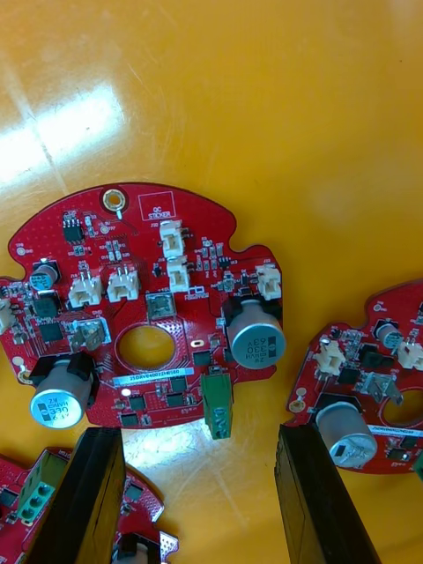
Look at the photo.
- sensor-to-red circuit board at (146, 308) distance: 10.8 centimetres.
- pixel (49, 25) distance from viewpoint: 9.5 centimetres.
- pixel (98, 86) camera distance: 10.0 centimetres.
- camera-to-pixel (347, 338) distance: 11.5 centimetres.
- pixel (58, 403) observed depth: 10.2 centimetres.
